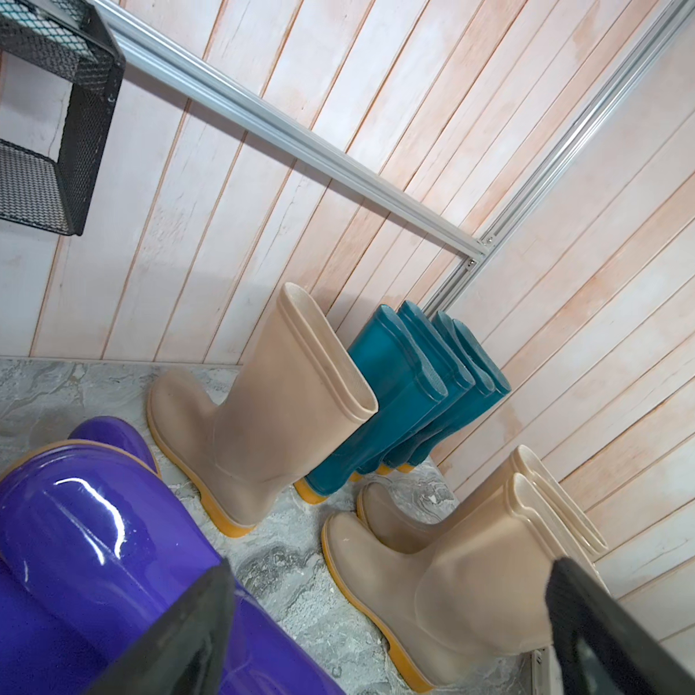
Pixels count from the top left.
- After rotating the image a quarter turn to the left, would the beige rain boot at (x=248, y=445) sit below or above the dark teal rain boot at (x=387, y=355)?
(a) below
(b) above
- (a) below
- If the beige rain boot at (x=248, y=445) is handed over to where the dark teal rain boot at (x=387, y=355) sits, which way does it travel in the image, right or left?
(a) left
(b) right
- (b) right
